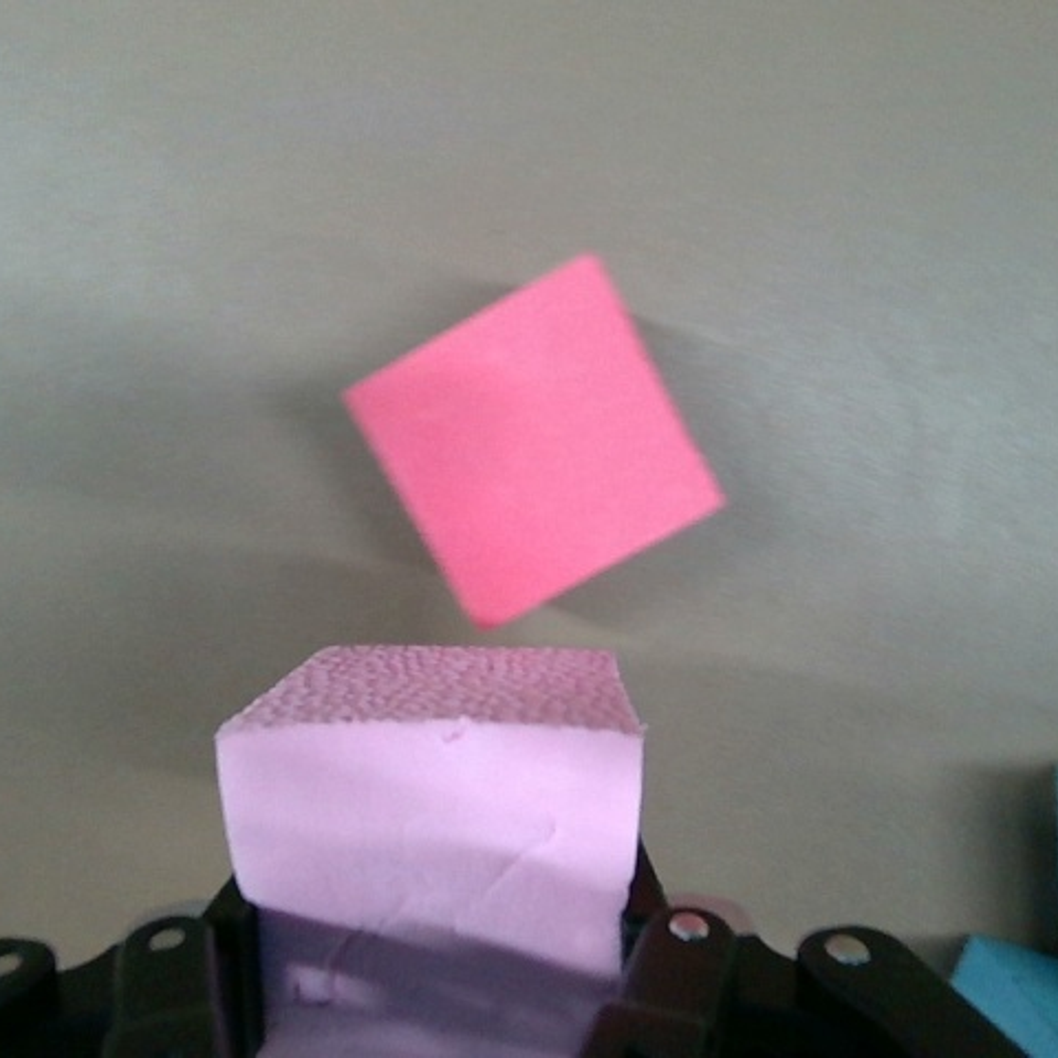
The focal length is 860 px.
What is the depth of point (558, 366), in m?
0.175
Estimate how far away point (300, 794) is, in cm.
12.0
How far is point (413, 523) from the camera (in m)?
0.241
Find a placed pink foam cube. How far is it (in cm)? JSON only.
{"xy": [536, 452], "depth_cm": 17.7}
